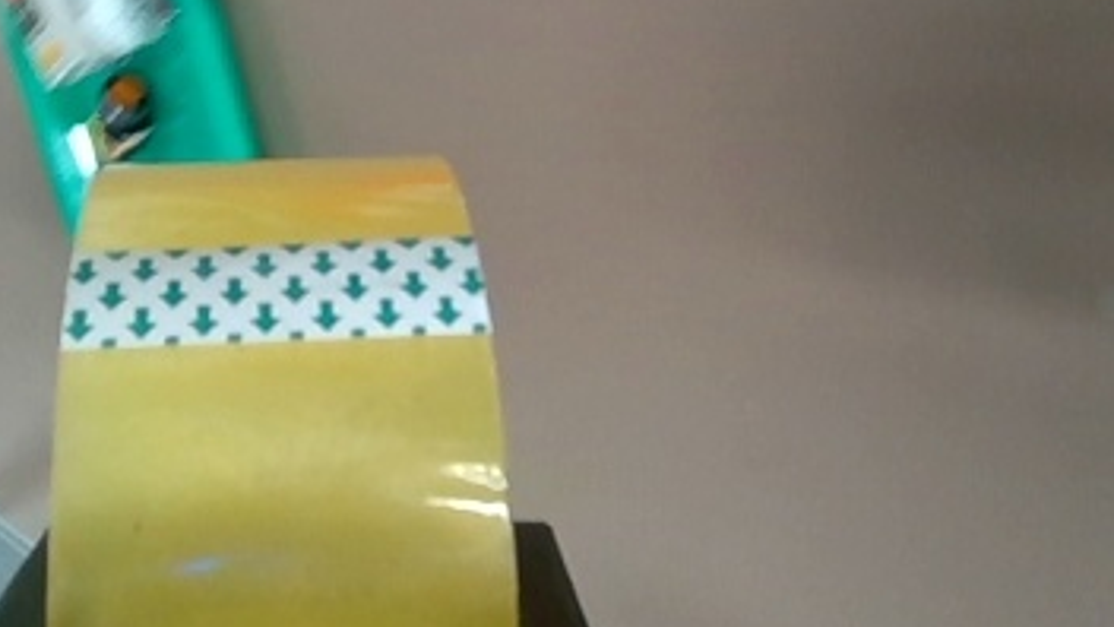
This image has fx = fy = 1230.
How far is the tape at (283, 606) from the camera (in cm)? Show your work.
Physical span ~ 4.6 cm
Edge pixels: (52, 527), (507, 527)
Span in pixels = 507 - 52 = 455 px
Depth = focal length * physical span / span in pixels = 1230 * 4.6 / 455 = 12.4 cm
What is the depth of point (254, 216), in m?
0.141
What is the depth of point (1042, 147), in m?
0.420
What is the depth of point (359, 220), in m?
0.140
